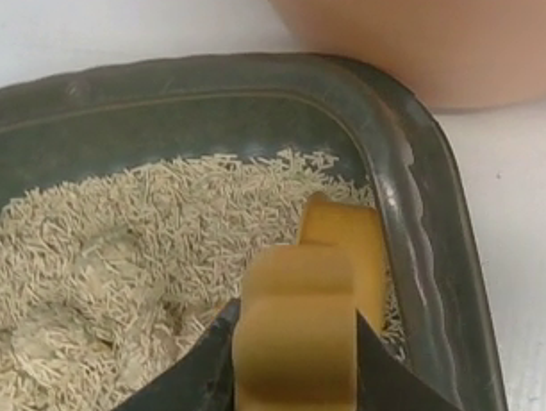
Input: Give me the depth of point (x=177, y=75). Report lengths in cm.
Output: 23.8 centimetres
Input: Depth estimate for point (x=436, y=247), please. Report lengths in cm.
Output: 23.5 centimetres
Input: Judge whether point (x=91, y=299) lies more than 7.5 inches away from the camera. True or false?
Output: True
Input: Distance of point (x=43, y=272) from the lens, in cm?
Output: 33.6 centimetres
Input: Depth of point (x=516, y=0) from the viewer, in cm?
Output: 20.5 centimetres
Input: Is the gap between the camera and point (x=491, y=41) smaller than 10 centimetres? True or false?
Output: False
